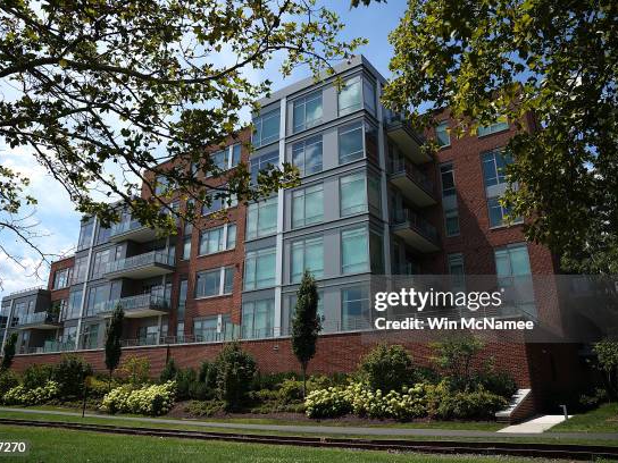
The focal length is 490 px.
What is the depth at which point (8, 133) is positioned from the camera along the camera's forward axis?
7.09 m

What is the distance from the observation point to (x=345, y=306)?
25.0 metres

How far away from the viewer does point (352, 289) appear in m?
25.0

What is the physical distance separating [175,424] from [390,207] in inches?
652

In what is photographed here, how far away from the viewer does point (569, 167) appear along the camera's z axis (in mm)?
10967

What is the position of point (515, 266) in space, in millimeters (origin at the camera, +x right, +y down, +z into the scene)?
(11130, 1872, 26787)

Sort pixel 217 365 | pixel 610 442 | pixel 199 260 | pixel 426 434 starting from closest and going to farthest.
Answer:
1. pixel 610 442
2. pixel 426 434
3. pixel 217 365
4. pixel 199 260

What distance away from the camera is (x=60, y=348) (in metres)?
38.5

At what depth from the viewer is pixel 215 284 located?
1318 inches

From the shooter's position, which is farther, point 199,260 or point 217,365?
point 199,260

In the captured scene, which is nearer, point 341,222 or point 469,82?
point 469,82

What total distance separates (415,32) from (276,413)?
1495 centimetres

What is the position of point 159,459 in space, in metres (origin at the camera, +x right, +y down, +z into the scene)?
(-2.71, 4.14, 8.87)

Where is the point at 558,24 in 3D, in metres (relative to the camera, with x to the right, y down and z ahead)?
(5.00, -4.16, 9.97)

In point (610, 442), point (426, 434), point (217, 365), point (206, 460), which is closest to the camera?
point (206, 460)

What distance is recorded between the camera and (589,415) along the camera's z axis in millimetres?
17840

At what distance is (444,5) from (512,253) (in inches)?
871

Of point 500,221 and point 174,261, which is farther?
point 174,261

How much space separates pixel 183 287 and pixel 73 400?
1063 centimetres

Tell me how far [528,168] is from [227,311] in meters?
23.8

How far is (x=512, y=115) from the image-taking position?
29.4 ft

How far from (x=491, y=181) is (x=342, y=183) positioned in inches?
361

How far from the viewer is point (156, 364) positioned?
29.5 meters
